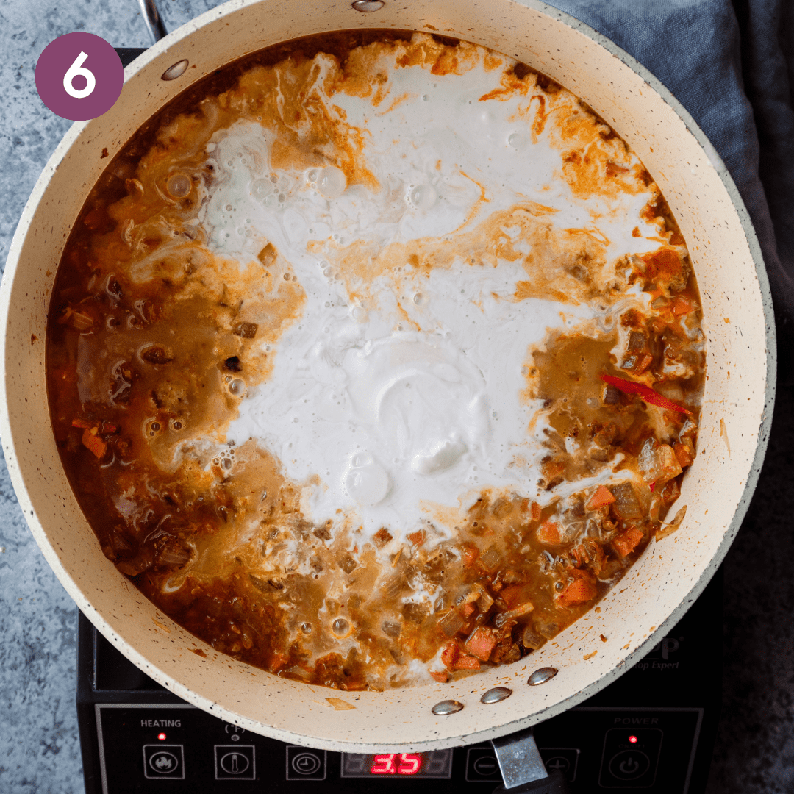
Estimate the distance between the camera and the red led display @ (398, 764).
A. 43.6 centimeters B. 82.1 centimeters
A

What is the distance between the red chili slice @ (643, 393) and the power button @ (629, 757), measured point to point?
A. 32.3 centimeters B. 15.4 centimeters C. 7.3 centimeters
B

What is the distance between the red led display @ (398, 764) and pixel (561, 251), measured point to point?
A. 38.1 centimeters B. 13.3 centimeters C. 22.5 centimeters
C

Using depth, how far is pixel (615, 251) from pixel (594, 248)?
0.9 centimeters.

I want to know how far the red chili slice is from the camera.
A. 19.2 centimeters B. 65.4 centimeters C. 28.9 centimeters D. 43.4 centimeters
D

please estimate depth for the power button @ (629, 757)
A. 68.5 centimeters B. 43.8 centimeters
B

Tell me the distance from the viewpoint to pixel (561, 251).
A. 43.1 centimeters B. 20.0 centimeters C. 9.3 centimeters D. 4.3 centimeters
A

